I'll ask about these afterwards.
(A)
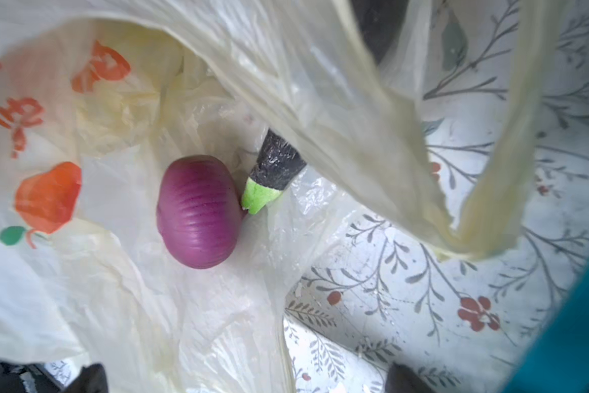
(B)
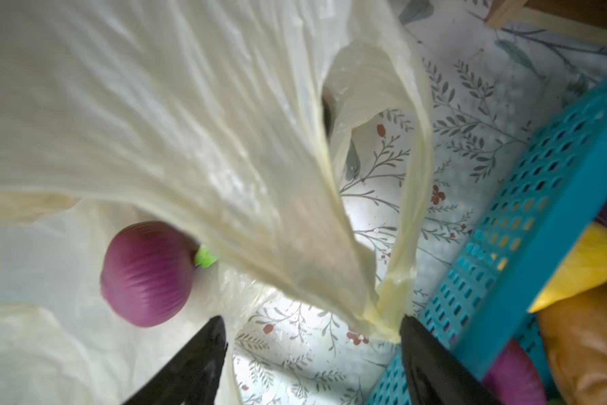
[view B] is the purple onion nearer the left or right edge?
left

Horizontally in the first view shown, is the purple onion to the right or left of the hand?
left

